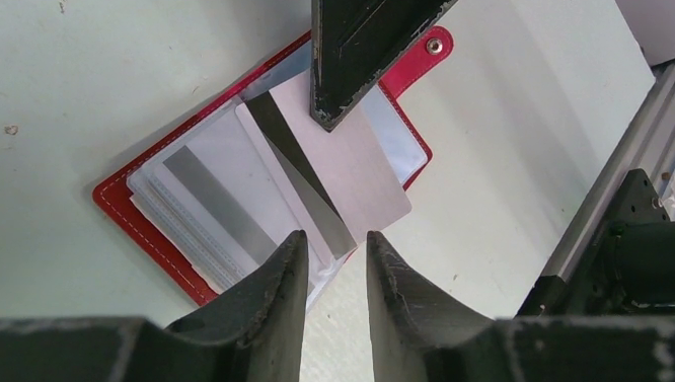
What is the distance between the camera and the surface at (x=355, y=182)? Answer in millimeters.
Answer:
Roughly 220 mm
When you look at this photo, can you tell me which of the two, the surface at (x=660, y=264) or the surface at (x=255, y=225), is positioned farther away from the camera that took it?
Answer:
The surface at (x=660, y=264)
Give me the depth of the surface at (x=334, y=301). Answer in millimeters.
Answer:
Roughly 224 mm
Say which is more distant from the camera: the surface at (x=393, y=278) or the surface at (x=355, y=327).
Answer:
The surface at (x=355, y=327)
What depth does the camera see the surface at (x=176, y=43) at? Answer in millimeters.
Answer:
Roughly 204 mm
